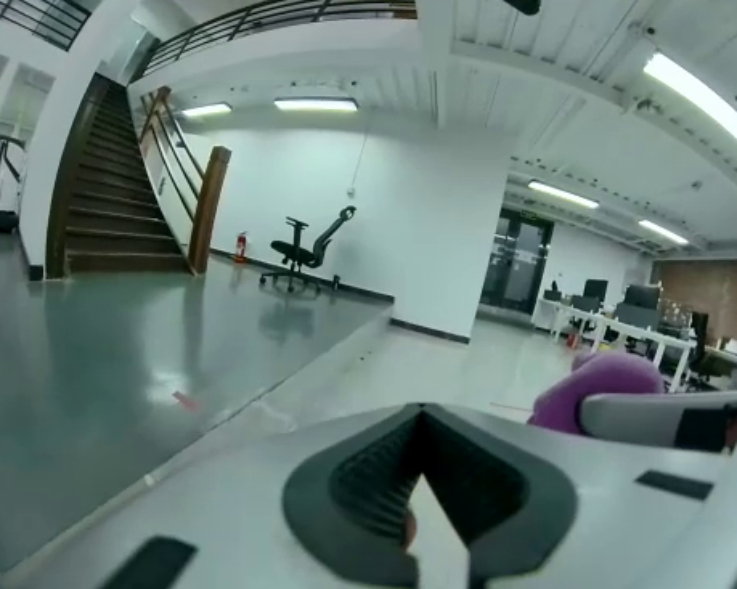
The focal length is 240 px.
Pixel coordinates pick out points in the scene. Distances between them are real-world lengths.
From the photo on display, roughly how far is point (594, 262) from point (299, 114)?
6283 millimetres

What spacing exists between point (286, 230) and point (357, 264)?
45.62 inches

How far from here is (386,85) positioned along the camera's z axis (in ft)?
7.61

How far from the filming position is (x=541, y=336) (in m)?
4.12

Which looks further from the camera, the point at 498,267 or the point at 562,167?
the point at 498,267

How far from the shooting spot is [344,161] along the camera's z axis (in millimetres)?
3045

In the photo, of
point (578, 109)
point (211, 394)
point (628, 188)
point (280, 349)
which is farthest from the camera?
point (628, 188)

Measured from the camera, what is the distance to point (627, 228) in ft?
9.89

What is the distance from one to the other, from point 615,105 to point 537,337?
3987mm

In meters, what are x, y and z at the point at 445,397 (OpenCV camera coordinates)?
(0.510, 0.722, 1.547)

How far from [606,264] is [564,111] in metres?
3.97

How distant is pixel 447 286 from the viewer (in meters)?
2.84

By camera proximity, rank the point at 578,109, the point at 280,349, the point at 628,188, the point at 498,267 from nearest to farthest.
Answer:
the point at 280,349 < the point at 578,109 < the point at 628,188 < the point at 498,267

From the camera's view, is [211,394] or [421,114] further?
[421,114]

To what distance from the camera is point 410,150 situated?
278.3 centimetres

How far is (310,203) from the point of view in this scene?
3228 mm

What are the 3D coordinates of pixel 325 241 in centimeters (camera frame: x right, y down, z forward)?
(-50.4, -60.0, 277.3)

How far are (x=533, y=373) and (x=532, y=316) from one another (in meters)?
2.73

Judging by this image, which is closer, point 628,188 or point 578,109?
point 578,109

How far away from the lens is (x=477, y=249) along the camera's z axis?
2.71 metres

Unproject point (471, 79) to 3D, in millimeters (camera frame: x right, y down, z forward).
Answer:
(930, -2211, 1799)

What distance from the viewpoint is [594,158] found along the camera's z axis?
2041 millimetres

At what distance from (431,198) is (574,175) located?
8.146ft
